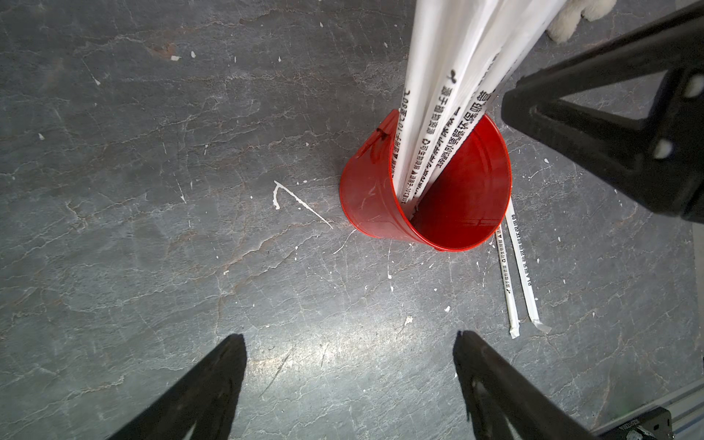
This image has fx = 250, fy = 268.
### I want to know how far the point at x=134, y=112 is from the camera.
Approx. 7.9in.

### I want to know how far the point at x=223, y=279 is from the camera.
Approx. 8.5in.

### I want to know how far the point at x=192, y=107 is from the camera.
Approx. 8.4in.

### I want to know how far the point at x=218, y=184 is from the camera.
Approx. 8.5in.

